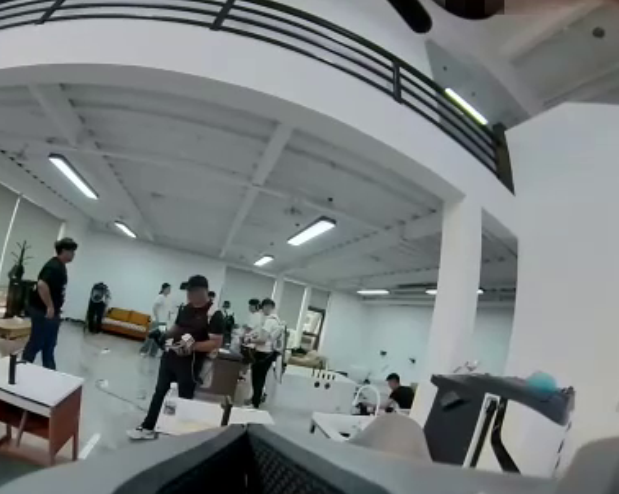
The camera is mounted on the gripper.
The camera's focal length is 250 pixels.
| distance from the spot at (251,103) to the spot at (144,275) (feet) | 14.1 |
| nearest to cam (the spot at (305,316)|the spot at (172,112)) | spot at (172,112) |
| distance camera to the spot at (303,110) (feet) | 5.1 |
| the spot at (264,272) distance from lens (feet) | 15.9 |
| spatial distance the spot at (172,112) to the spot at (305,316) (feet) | 12.3 |
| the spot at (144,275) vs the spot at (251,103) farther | spot at (144,275) |
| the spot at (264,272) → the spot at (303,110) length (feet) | 12.0 |
